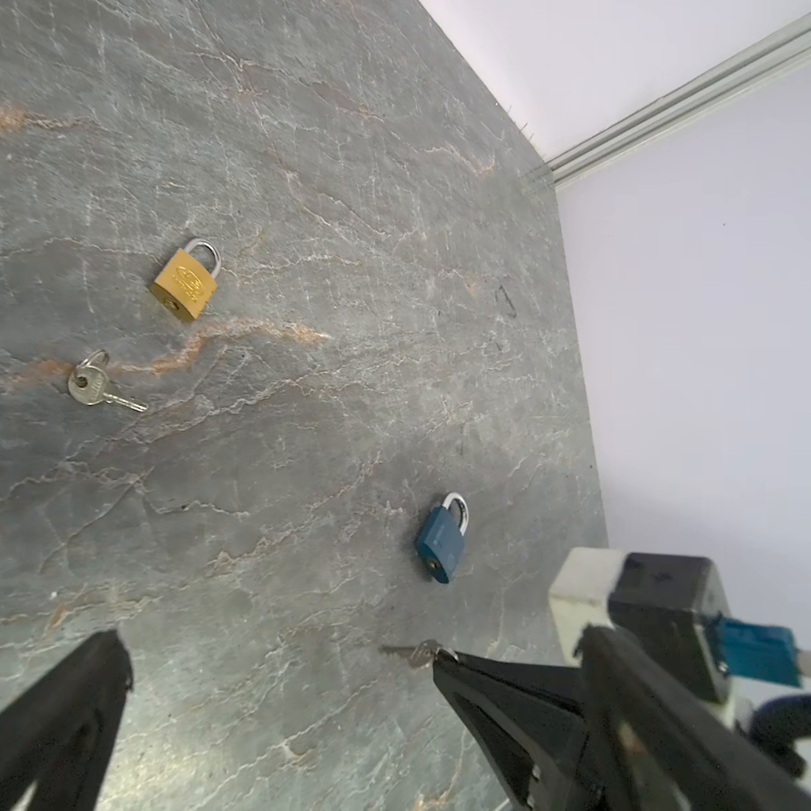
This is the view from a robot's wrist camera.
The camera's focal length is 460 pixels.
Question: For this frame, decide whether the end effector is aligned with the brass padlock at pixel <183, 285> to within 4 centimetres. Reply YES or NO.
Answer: NO

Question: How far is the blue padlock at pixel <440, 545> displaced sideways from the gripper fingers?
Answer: Best guess: 7 centimetres right.

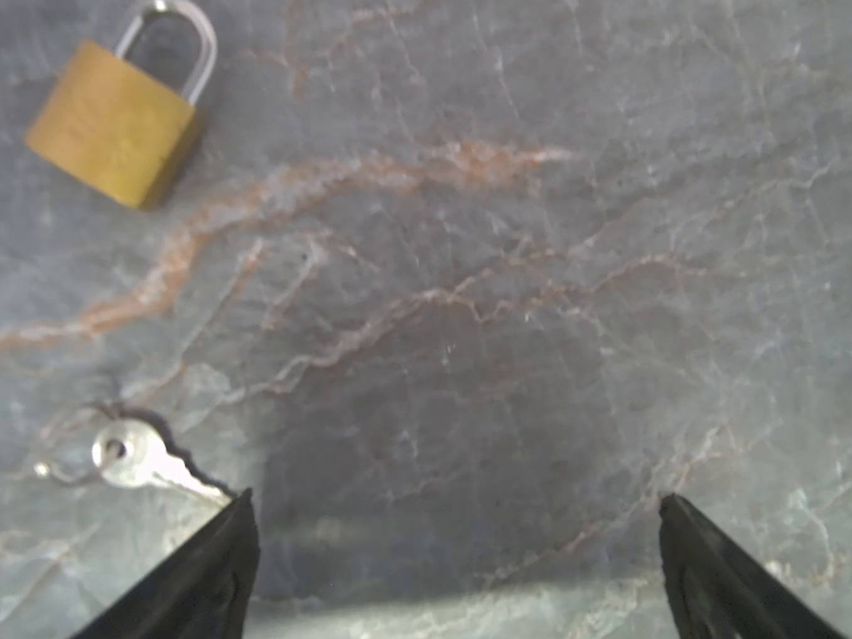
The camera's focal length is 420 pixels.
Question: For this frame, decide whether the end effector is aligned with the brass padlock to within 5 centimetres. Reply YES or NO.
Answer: NO

